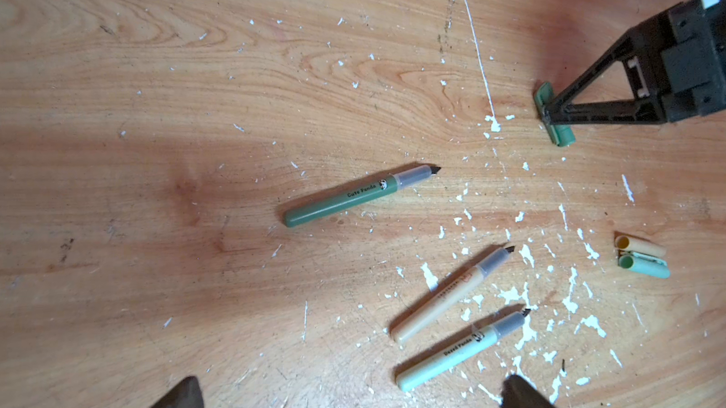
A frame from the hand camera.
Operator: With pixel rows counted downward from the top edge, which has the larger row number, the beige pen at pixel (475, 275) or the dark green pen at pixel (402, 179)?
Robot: The beige pen
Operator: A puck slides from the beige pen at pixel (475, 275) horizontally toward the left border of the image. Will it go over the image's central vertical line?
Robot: Yes
